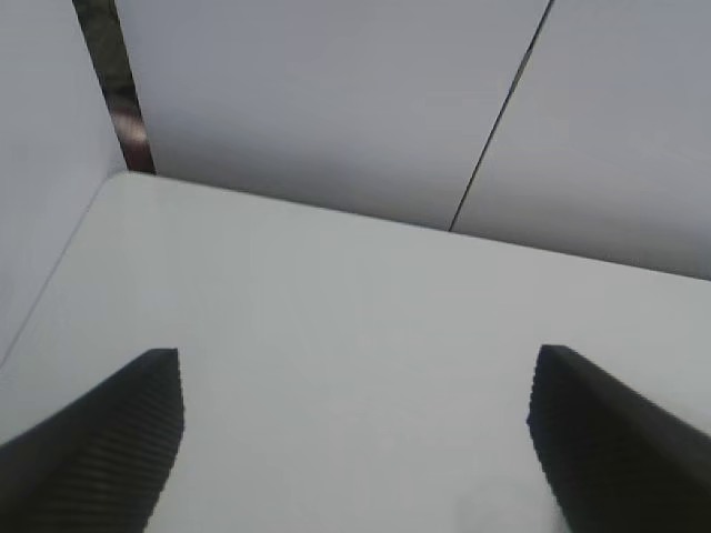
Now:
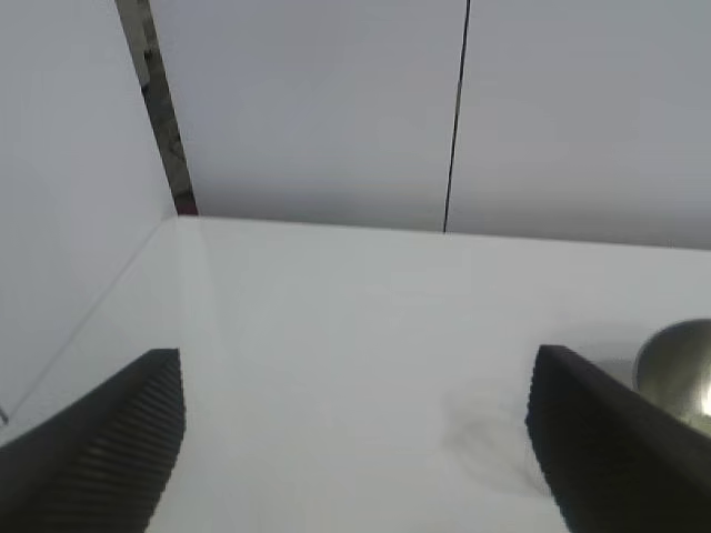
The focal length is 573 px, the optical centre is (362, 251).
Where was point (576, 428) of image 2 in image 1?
on the gripper
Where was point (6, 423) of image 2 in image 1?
out of view
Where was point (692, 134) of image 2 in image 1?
out of view
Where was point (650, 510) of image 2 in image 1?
on the gripper
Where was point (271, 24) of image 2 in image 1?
out of view
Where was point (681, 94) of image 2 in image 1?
out of view
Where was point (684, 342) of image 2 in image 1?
out of view
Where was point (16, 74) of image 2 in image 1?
out of view
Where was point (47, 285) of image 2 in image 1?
out of view
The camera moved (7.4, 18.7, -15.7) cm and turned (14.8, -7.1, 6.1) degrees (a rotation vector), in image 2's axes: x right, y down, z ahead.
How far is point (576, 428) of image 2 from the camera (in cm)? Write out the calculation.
In image 1: it moves with the camera, so can't triangulate
Depth by eye ≈ 10.2 cm
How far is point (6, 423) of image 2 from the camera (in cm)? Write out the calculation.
In image 1: out of view, so can't triangulate
Depth by eye ≈ 53.2 cm
